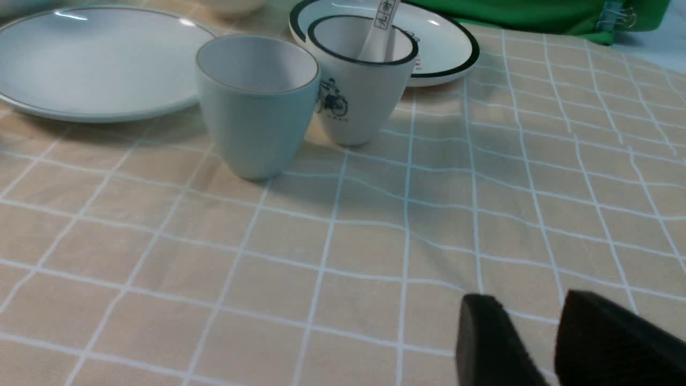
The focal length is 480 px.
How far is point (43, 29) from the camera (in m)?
0.402
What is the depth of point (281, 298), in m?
0.263
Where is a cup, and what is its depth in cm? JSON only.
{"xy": [257, 102], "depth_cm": 27.2}
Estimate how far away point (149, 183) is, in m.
0.311
